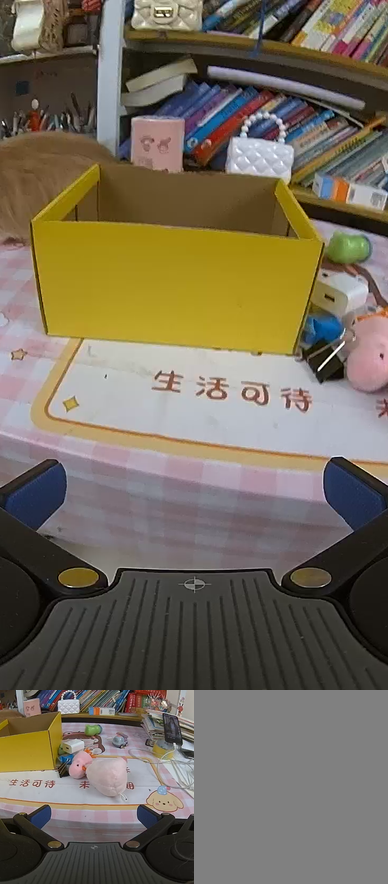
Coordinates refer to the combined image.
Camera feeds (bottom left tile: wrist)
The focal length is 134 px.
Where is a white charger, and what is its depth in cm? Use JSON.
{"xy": [72, 746], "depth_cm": 36.5}
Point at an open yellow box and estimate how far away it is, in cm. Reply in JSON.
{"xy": [18, 749], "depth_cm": 31.2}
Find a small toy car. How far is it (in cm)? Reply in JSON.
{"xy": [120, 742], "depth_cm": 46.3}
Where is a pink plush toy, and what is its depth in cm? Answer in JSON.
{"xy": [100, 773], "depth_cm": 26.8}
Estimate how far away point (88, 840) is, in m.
0.26
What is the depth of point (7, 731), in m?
0.45
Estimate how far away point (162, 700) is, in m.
0.63
